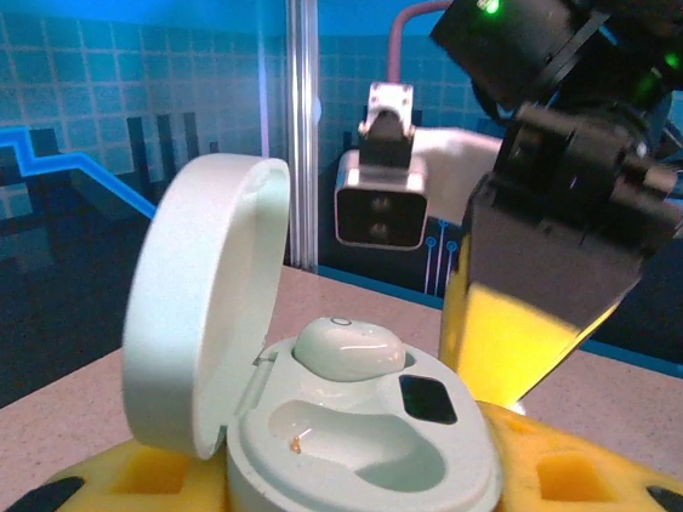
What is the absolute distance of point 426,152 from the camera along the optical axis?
0.21 meters

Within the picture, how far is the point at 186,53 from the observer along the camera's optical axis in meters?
0.64

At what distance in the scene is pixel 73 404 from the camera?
53.4cm

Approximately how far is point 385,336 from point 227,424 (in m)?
0.04

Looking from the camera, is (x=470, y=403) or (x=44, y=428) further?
(x=44, y=428)

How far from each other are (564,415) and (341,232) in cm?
43.0

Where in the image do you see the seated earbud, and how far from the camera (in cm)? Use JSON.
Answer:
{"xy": [346, 347], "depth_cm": 8.3}

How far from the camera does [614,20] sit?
0.686ft

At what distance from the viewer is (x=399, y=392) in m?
0.08

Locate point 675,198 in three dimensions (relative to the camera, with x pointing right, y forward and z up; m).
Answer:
(0.418, 0.574, 0.072)

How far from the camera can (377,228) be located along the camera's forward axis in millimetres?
225

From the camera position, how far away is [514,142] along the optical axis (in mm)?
169

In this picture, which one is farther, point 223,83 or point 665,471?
point 223,83

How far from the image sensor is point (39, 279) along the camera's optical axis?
53.8 cm

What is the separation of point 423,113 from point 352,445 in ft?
2.34

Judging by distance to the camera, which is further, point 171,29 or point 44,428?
point 171,29

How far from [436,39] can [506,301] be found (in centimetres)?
15.0

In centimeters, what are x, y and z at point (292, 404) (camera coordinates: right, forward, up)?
(-0.7, 6.8, -2.2)
